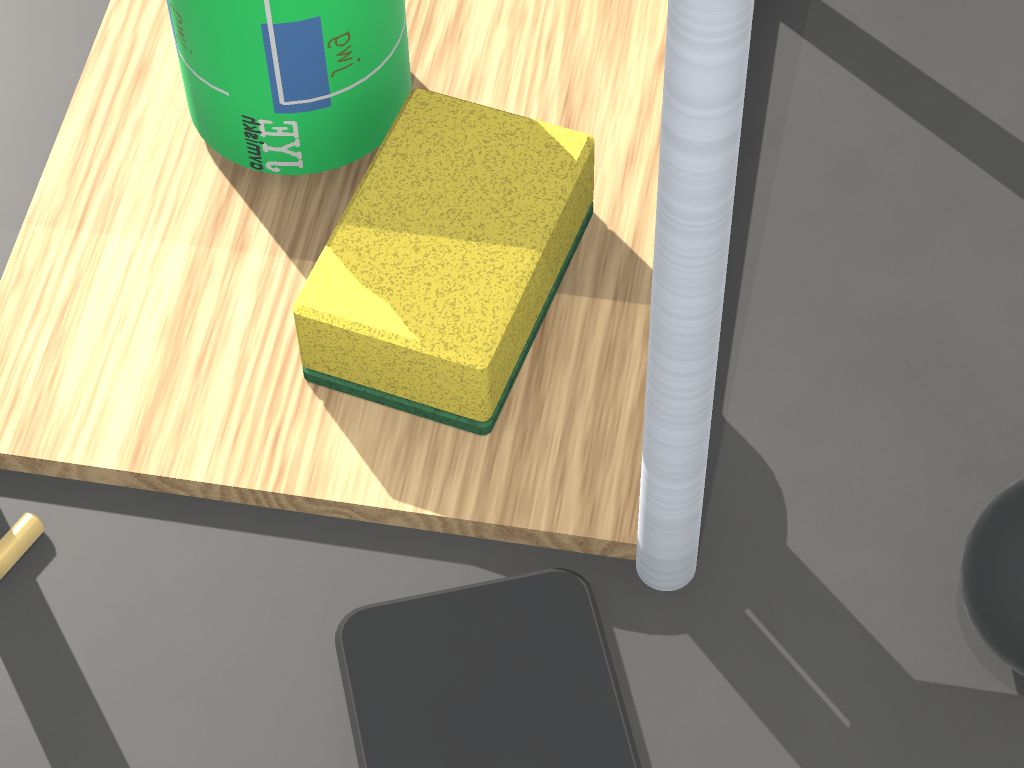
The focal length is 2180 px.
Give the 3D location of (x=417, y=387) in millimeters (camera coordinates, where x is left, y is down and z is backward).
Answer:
(26, 1, -607)

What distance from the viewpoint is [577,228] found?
2.117 feet

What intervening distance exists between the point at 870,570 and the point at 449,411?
4.90 inches

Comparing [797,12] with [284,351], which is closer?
[284,351]

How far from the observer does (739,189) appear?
0.677 meters

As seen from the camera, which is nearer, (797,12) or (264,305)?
(264,305)

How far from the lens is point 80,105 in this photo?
691 mm

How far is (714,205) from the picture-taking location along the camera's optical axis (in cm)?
46.2

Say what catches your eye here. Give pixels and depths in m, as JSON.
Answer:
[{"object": "sponge", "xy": [446, 260], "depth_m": 0.607}]

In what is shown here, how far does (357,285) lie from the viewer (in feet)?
1.978

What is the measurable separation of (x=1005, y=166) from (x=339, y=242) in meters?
0.216

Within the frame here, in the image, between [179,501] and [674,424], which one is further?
[179,501]

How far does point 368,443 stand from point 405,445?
0.034 feet

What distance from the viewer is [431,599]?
58.6 centimetres

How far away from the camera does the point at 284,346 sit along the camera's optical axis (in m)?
0.635

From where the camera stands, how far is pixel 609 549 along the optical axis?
1.967 feet

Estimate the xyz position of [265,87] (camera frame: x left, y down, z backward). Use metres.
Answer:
(0.072, -0.086, -0.633)

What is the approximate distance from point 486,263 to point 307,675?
124mm
